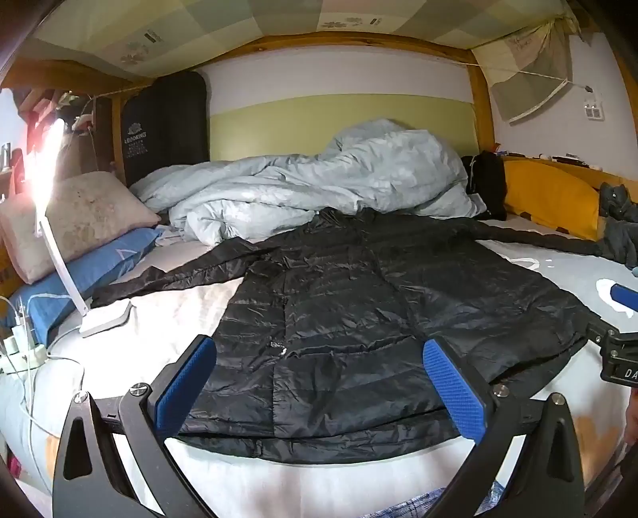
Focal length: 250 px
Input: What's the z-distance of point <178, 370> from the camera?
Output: Approx. 7.7 cm
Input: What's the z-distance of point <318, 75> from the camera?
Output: Approx. 90.3 cm
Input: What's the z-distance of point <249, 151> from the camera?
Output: Approx. 103.0 cm
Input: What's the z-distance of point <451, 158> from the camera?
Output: Approx. 72.2 cm
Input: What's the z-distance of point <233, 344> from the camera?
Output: Approx. 28.9 cm
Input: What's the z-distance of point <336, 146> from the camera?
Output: Approx. 101.4 cm
